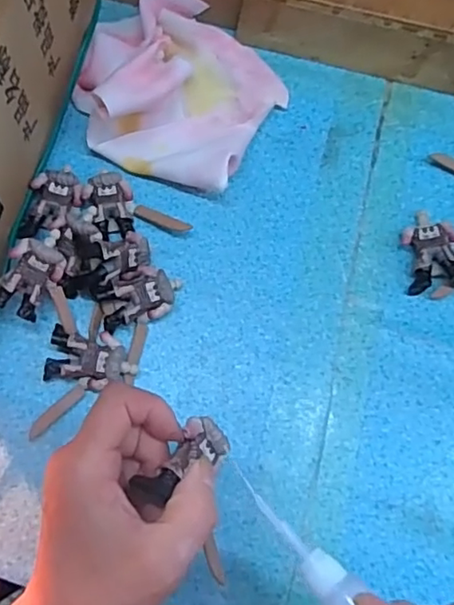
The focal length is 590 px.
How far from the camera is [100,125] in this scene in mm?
418

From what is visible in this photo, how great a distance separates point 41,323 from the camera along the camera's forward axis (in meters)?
0.397

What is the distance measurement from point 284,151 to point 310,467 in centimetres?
22.6

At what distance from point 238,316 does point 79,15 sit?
244 millimetres

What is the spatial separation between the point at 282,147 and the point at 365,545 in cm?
27.8

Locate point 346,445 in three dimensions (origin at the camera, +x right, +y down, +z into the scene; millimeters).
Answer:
(74, 90, 404)

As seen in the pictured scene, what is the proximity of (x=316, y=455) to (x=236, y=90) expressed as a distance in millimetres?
265

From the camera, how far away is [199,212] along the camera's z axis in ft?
1.418

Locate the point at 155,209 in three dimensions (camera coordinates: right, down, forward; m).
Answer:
(-0.054, -0.070, 0.427)

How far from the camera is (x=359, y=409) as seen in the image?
0.411 meters

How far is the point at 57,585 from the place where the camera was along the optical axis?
0.846 ft

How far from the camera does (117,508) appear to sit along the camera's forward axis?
266mm

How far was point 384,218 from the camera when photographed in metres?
0.447

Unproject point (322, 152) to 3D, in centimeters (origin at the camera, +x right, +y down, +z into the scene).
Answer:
(7.0, -11.5, 45.3)

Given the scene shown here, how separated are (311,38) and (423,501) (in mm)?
339

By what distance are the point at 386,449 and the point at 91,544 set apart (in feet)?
0.720

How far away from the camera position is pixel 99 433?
268 mm

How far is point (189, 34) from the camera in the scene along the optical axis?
0.421 meters
